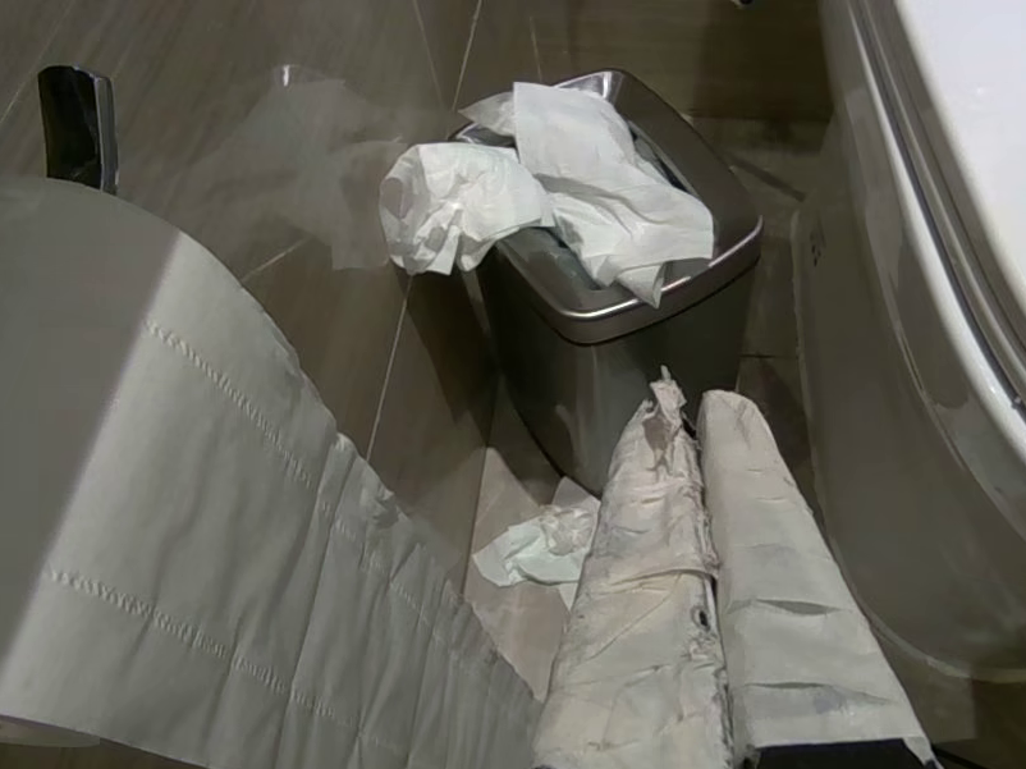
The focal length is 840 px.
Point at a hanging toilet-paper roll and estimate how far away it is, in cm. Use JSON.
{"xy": [50, 486], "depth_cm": 14.7}
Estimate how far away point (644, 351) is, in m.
0.599
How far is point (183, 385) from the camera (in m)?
0.173
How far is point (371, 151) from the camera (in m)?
0.511
